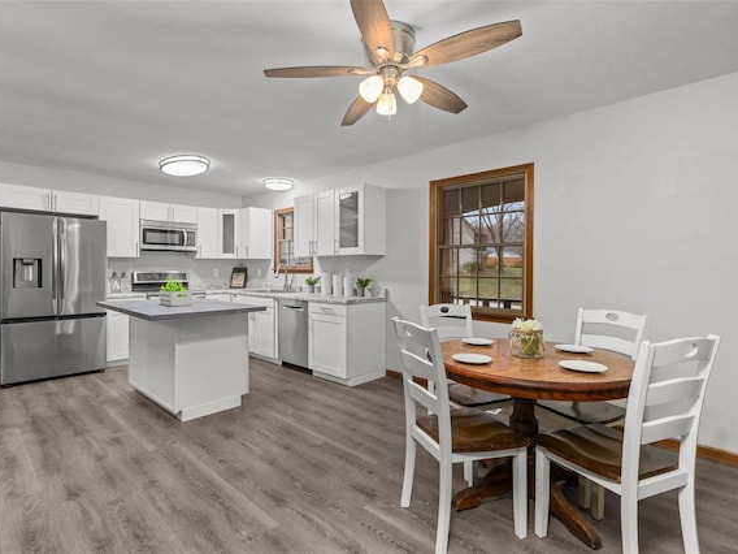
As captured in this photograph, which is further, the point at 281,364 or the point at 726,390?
the point at 281,364

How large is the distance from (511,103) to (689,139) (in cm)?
121

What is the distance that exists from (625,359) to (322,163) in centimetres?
376

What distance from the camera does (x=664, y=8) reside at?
2020mm

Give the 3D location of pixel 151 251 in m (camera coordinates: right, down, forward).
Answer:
(-3.14, -0.36, 5.96)

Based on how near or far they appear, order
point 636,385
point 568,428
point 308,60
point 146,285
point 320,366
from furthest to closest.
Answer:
point 146,285 > point 320,366 > point 308,60 > point 568,428 > point 636,385

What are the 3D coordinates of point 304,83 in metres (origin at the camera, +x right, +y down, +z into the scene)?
(-0.44, -1.31, 2.82)

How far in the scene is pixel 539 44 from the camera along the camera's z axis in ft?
7.67

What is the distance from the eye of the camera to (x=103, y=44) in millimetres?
2322

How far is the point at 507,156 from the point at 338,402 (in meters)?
2.72

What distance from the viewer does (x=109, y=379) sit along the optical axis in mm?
4512

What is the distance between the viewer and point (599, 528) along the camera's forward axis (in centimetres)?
199

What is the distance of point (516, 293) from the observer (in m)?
3.82

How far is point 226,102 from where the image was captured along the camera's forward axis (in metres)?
3.12

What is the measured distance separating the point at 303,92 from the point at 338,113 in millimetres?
457

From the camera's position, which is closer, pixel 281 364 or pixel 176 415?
pixel 176 415

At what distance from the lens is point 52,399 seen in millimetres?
3793

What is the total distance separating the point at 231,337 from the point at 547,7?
3167 millimetres

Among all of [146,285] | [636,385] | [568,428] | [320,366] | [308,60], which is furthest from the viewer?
[146,285]

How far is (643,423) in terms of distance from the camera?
159 cm

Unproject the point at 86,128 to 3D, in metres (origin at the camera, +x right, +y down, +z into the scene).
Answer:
(-2.50, -1.32, 3.66)

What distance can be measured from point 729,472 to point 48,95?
17.1 feet
